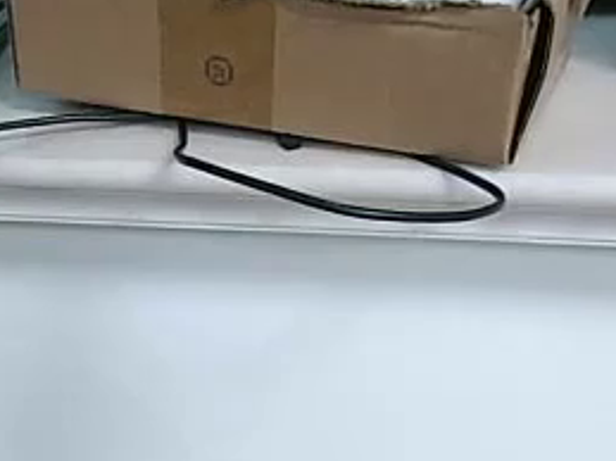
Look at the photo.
> delta depth the point at (162, 120) vs the point at (436, 32)?
Options: 0.013 meters | 0.054 meters | 0.027 meters
0.054 meters
> Camera distance of the point at (543, 269)?
Options: 0.750 meters | 0.397 meters
0.397 meters
> what depth is the point at (576, 3) at
Options: 0.387 meters | 0.671 meters
0.387 meters
> Not the pixel distance, the real one: how far is the point at (10, 134) from the point at (284, 120)?
Options: 0.046 meters | 0.099 meters | 0.021 meters
0.099 meters
> Looking at this photo, what's the depth of the point at (450, 369)?
Options: 1.919 meters | 0.420 meters | 0.898 meters
0.420 meters
